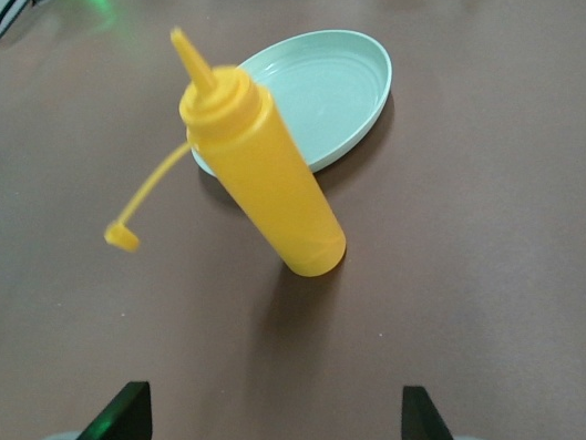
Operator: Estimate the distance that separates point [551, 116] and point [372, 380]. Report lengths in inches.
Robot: 9.0 in.
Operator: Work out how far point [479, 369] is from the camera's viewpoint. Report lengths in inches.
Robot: 8.9 in.
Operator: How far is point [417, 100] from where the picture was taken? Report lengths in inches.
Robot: 14.5 in.
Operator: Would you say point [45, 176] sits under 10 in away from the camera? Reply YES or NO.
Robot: NO.
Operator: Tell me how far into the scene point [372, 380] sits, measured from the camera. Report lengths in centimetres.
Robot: 24.4 cm.
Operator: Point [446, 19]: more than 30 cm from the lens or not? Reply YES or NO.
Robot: YES.
